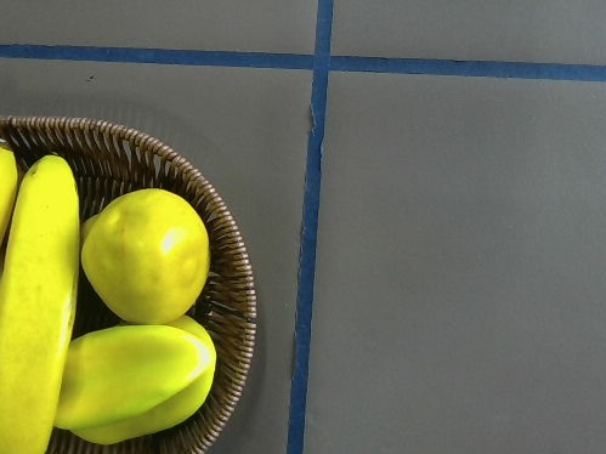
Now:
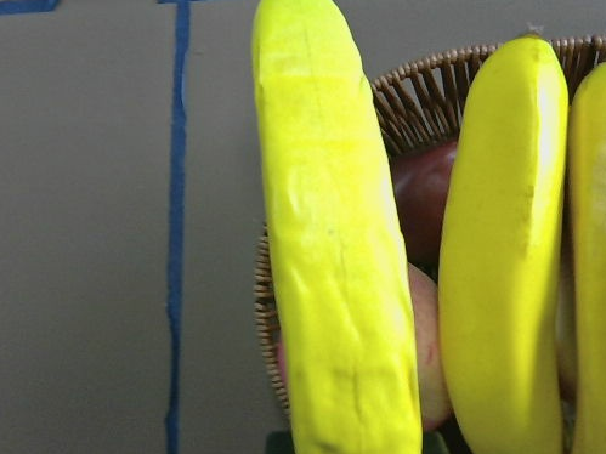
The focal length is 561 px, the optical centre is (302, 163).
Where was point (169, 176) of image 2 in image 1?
out of view
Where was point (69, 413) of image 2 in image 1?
out of view
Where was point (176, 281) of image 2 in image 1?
out of view
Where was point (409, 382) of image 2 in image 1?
out of view
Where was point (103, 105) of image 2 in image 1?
out of view
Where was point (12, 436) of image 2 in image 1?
out of view
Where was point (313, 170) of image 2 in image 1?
out of view
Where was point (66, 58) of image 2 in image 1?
out of view
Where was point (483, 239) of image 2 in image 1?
out of view
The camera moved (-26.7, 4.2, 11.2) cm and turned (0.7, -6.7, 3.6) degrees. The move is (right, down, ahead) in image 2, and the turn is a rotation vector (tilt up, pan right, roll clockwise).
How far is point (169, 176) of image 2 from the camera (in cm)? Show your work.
Match in image 1: out of view, so can't triangulate
Estimated depth ≈ 34.4 cm
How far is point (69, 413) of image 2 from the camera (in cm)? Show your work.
Match in image 1: out of view, so can't triangulate
Estimated depth ≈ 35.0 cm
